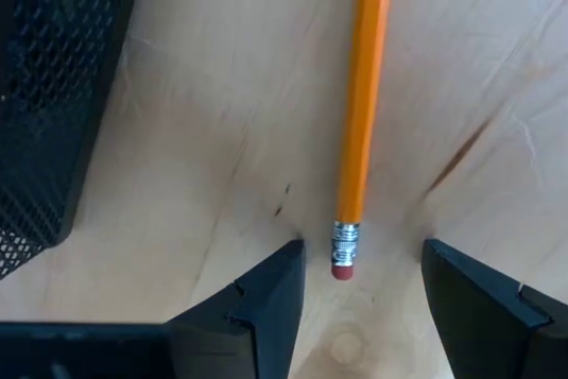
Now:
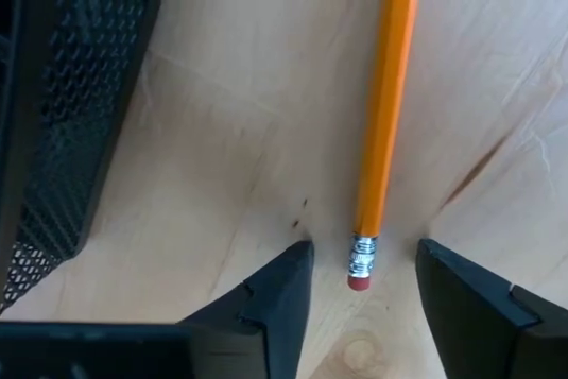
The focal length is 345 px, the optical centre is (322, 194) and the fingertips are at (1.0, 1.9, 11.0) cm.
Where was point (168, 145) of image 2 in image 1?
[149, 131]
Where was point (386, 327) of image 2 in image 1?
[373, 320]
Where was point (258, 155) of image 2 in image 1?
[240, 139]
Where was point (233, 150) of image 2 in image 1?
[214, 135]
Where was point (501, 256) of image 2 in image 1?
[489, 244]
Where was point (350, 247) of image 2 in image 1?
[332, 235]
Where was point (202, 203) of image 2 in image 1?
[183, 190]
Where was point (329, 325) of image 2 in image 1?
[314, 317]
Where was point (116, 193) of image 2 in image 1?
[98, 180]
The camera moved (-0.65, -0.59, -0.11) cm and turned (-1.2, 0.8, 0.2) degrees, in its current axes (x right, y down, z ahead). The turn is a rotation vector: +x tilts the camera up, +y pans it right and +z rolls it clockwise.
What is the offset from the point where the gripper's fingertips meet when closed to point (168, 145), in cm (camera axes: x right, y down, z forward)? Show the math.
Same point in image 1: (149, 131)
Lens distortion: small
Corrected for the turn = (149, 131) rotated by (1.2, -0.8, -0.2) degrees = (142, 124)
Disparity in x = 142 - 168 = -26 px
Pixels from centre = 142 - 322 = -180 px
Depth = (focal length × move right - pixels from centre × move ahead) / disparity = (345 × (-0.65) - (-180) × (-0.11)) / (-26) = (-224.25 - 19.8) / (-26) = -244.05 / (-26) = 9.4 cm
Right of the camera = (x - centre x) × depth / focal length = (168 - 322) × 9.4 / 345 = -4.2 cm
Down from the camera = (y - centre y) × depth / focal length = (145 - 194) × 9.4 / 345 = -1.3 cm
Offset = (right, down, depth) - fingertips = (-4.2, -1.3, 9.4) - (1.0, 1.9, 11.0) = (-5.2, -3.2, -1.6) cm
Between the fingers? no
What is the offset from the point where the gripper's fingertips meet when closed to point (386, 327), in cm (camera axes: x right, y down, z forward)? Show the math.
Same point in image 1: (373, 320)
Lens distortion: small
Corrected for the turn = (373, 320) rotated by (1.2, -0.8, -0.2) degrees = (368, 311)
Disparity in x = 368 - 386 = -18 px
Pixels from centre = 368 - 322 = 46 px
Depth = (focal length × move right - pixels from centre × move ahead) / disparity = (345 × (-0.65) - 46 × (-0.11)) / (-18) = (-224.25 - (-5.06)) / (-18) = -219.19 / (-18) = 12.2 cm
Right of the camera = (x - centre x) × depth / focal length = (386 - 322) × 12.2 / 345 = 2.3 cm
Down from the camera = (y - centre y) × depth / focal length = (327 - 194) × 12.2 / 345 = 4.7 cm
Offset = (right, down, depth) - fingertips = (2.3, 4.7, 12.2) - (1.0, 1.9, 11.0) = (1.3, 2.8, 1.2) cm
Between the fingers? no
